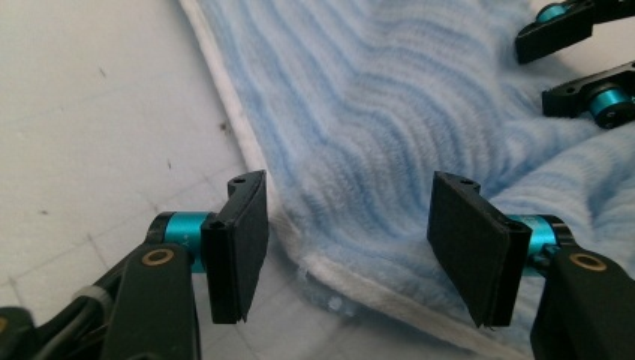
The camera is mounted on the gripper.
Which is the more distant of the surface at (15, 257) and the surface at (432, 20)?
surface at (432, 20)
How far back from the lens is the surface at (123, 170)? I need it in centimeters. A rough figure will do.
11
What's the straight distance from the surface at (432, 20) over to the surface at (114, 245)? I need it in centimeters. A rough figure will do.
18
